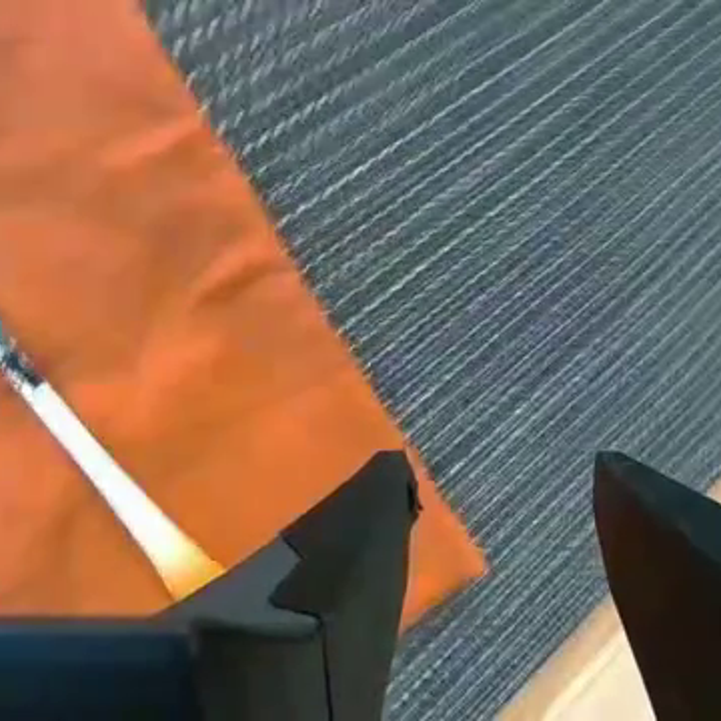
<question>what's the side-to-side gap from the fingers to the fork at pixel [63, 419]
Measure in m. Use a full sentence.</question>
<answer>Measured left/right from the fingertips, the fork at pixel [63, 419] sits 0.107 meters left.</answer>
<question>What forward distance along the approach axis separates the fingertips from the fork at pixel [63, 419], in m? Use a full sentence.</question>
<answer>Only counting the approach direction, the fork at pixel [63, 419] is forward of the fingertip plane by 0.054 meters.</answer>
